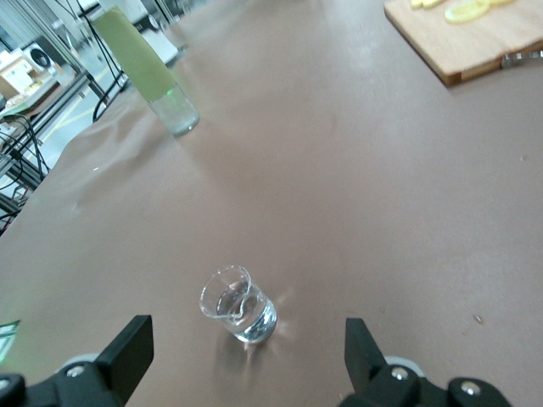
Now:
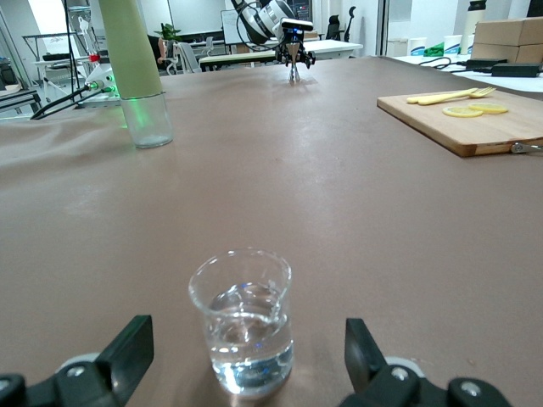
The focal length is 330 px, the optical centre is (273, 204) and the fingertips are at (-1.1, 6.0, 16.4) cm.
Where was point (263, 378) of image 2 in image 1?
[256, 333]
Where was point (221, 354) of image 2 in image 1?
[232, 325]
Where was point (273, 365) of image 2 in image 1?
[261, 324]
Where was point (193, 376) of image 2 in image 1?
[224, 335]
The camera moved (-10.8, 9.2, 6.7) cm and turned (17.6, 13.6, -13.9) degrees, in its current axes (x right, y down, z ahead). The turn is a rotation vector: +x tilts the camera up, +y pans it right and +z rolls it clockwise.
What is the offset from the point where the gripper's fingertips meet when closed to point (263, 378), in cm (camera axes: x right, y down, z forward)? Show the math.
Match in image 1: (256, 333)
Lens distortion: small
Corrected for the turn = (256, 333) rotated by (-17.6, -13.6, 13.9) degrees = (109, 462)
Disparity in x = 109 - 263 = -154 px
Pixels from centre = 109 - 273 = -164 px
Depth = (focal length * move right - pixels from centre * move ahead) / disparity = (330 * (-10.8) - (-164) * 6.7) / (-154) = (-3564 - (-1098.8)) / (-154) = -2465.2 / (-154) = 16.0 cm
Right of the camera = (x - centre x) * depth / focal length = (263 - 273) * 16.0 / 330 = -0.5 cm
Down from the camera = (y - centre y) * depth / focal length = (378 - 204) * 16.0 / 330 = 8.4 cm
From the fingertips = (right, down, depth) - fingertips = (-0.5, 8.4, 16.0) - (-1.1, 6.0, 16.4) = (0.6, 2.4, -0.4) cm
Between the fingers? no
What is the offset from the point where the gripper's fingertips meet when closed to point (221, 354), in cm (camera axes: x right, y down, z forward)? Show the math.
Match in image 1: (232, 325)
Lens distortion: small
Corrected for the turn = (232, 325) rotated by (-17.6, -13.6, 13.9) degrees = (81, 446)
Disparity in x = 81 - 221 = -140 px
Pixels from centre = 81 - 273 = -192 px
Depth = (focal length * move right - pixels from centre * move ahead) / disparity = (330 * (-10.8) - (-192) * 6.7) / (-140) = (-3564 - (-1286.4)) / (-140) = -2277.6 / (-140) = 16.3 cm
Right of the camera = (x - centre x) * depth / focal length = (221 - 273) * 16.3 / 330 = -2.6 cm
Down from the camera = (y - centre y) * depth / focal length = (354 - 204) * 16.3 / 330 = 7.4 cm
From the fingertips = (right, down, depth) - fingertips = (-2.6, 7.4, 16.3) - (-1.1, 6.0, 16.4) = (-1.5, 1.4, -0.1) cm
Between the fingers? maybe
